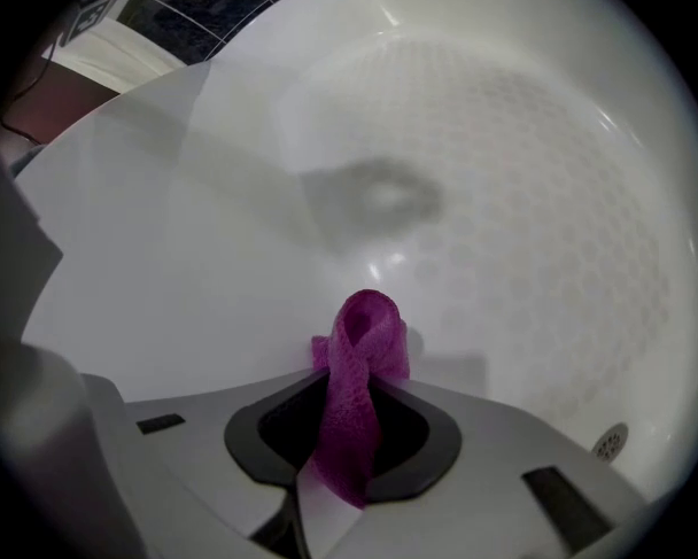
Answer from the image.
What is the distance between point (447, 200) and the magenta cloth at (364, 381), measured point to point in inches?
Approximately 7.6 inches.
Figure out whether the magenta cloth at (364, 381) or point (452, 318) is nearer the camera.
The magenta cloth at (364, 381).
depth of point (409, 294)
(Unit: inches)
Approximately 6.6 inches.
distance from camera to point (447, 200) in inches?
Approximately 6.5 inches.
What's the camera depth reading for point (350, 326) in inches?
Approximately 4.3 inches.
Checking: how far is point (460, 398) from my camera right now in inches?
Approximately 2.4 inches.
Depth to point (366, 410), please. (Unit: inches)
Approximately 2.8 inches.
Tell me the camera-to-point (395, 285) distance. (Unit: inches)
Approximately 6.8 inches.
